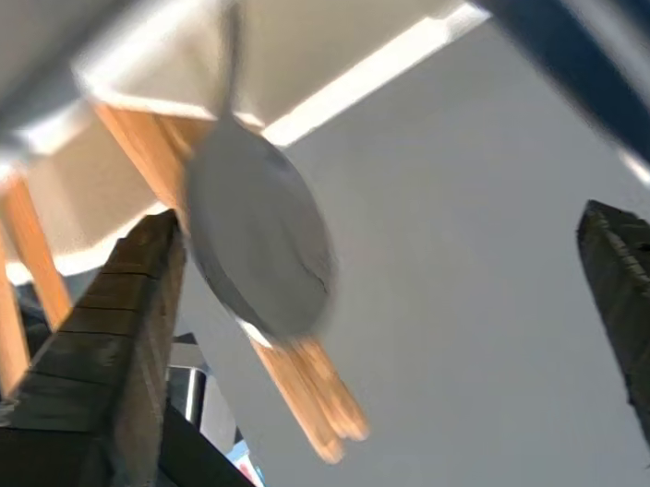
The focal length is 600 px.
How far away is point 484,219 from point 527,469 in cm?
8.3

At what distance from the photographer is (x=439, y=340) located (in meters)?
0.204

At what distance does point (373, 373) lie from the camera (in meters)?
0.215

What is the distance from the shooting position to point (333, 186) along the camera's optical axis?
22.4cm

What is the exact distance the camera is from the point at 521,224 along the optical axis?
0.197m

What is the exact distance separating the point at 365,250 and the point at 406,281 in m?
0.019

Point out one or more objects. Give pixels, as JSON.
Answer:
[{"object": "blurred grey fork", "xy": [595, 59]}]

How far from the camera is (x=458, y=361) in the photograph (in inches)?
7.93

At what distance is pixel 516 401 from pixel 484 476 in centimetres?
2.8

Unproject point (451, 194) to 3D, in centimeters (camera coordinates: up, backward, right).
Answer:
(1.7, -20.5, 4.3)

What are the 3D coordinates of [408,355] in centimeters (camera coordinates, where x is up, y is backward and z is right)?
(-3.9, -20.8, 2.9)

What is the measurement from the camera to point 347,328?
21.8 centimetres

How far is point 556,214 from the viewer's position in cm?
19.7

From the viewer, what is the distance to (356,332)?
0.712 ft

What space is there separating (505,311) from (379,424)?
0.201 ft
